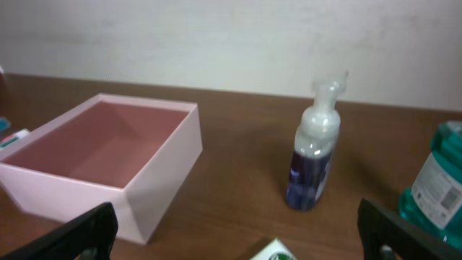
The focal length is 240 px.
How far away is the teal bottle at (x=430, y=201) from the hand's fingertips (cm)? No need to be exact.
Approximately 26 cm.
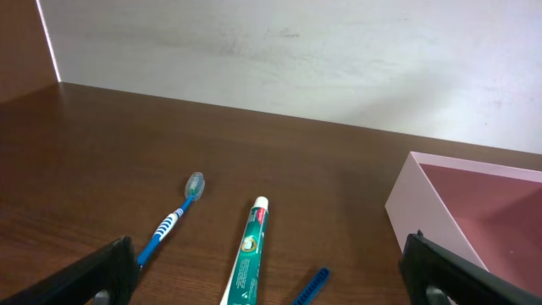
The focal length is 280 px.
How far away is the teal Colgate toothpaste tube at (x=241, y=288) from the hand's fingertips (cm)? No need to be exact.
Approximately 17 cm.
